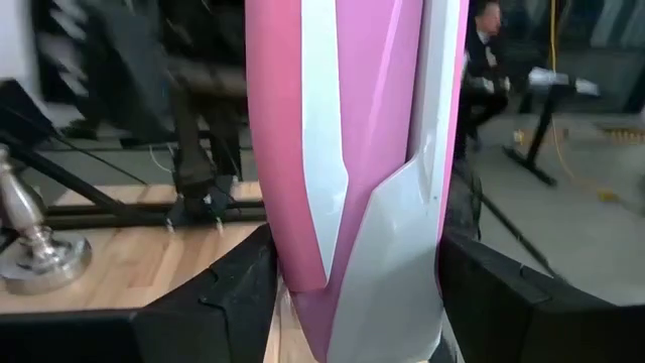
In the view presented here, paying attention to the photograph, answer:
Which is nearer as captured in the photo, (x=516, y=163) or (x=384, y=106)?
(x=384, y=106)

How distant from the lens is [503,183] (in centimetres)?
286.9

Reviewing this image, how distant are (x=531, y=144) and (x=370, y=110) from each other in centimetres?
366.1

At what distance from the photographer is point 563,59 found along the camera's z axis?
11.743 ft

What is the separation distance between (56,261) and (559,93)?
3248 mm

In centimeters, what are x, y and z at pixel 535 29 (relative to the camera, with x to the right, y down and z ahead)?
(217.6, -159.4, 337.4)

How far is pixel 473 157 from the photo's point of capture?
130.72 inches

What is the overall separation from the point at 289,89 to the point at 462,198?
1807 millimetres

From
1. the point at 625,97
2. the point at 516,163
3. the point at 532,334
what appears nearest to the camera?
the point at 532,334

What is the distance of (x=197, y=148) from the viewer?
656 millimetres

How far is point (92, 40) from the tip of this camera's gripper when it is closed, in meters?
0.15

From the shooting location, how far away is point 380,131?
0.09m

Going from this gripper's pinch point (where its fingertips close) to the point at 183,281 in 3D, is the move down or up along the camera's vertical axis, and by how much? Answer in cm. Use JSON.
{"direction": "down", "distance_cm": 16.8}

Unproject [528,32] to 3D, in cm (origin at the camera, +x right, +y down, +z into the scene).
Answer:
(210.6, -156.5, 338.1)

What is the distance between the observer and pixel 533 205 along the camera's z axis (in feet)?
8.35

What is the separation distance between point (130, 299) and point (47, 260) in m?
0.17

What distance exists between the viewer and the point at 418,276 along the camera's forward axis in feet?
0.31

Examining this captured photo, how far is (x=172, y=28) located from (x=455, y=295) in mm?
190

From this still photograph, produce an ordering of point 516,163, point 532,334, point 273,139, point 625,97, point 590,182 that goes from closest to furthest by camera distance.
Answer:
point 532,334
point 273,139
point 590,182
point 516,163
point 625,97

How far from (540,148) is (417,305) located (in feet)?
13.30

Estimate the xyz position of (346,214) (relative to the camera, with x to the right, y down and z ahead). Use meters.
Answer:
(0.005, 0.009, 0.089)

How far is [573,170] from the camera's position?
3083mm

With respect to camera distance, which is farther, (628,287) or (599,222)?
(599,222)

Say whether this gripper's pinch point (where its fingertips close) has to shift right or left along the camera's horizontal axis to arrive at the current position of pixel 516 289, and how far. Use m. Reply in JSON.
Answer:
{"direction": "right", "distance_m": 0.027}

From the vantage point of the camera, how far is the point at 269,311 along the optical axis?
0.09 m

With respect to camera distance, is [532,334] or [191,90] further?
[191,90]

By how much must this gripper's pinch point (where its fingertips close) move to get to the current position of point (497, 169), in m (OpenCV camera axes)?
(1.607, -0.133, 2.985)
